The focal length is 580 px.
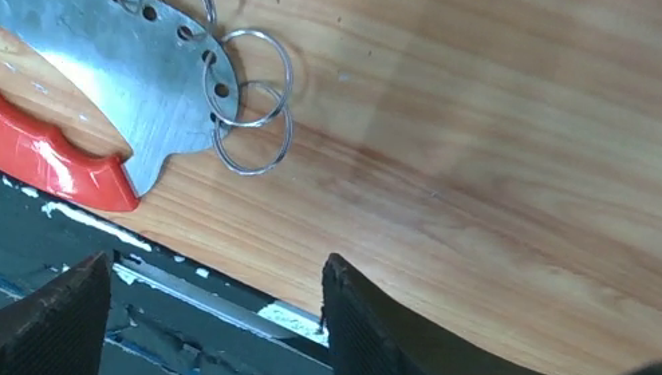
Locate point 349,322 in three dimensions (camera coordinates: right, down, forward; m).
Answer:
(0.003, 0.025, 0.108)

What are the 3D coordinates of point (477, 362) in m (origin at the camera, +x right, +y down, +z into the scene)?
(0.020, 0.024, 0.083)

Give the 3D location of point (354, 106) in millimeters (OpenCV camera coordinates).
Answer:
(5, -20, 148)

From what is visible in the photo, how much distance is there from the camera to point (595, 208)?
0.149m

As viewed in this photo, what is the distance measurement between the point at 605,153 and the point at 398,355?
0.274 feet

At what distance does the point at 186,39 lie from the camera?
143 millimetres

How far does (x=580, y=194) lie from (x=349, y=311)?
72mm

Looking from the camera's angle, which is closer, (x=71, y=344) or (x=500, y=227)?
(x=71, y=344)

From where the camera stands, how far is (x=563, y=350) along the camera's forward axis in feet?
0.585

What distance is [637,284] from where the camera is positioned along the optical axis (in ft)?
0.522

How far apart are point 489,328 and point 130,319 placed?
13.7 cm

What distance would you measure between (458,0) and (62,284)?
0.101 m

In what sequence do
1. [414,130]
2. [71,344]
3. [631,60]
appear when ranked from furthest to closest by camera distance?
1. [414,130]
2. [631,60]
3. [71,344]

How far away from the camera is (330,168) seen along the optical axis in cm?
16.0

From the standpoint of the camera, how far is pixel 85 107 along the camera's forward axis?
168 mm

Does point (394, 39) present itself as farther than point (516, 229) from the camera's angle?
No

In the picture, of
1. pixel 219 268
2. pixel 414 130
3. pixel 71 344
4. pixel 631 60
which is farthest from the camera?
pixel 219 268

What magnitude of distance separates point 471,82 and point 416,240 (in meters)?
0.050

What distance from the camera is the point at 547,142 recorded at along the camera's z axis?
142mm

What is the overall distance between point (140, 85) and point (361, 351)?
0.098 m

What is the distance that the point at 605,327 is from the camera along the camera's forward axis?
0.557 ft

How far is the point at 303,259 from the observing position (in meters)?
0.182
